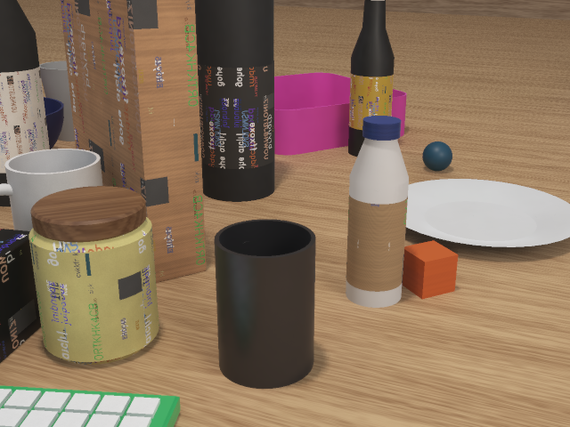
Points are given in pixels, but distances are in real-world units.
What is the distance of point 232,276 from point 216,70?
0.379 meters

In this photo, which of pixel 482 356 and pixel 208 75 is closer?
pixel 482 356

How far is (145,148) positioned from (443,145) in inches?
18.44

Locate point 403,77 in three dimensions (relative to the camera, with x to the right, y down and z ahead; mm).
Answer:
(270, -311, 1616)

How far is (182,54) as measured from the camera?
1.901 feet

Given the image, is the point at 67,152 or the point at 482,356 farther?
the point at 67,152

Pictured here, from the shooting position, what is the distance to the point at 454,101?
53.92 inches

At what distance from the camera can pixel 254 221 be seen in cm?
50.7

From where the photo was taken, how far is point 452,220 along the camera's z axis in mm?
765

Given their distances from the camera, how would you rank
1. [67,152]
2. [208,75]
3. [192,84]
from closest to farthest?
[192,84] < [67,152] < [208,75]

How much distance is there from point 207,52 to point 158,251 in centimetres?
26.2

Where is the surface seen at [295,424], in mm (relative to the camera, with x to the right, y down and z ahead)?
(6, 133, 445)

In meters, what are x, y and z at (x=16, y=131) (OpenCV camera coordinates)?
(-0.292, -0.090, 0.788)

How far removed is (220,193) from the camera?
83.2 cm

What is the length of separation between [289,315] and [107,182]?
302 mm

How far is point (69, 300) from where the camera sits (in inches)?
19.20

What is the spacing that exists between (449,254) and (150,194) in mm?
259

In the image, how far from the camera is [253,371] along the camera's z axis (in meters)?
0.478

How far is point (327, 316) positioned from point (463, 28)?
2.252 metres

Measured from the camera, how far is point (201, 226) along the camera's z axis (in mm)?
638

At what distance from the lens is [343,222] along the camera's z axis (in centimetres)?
76.8

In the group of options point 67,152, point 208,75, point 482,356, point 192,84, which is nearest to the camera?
point 482,356
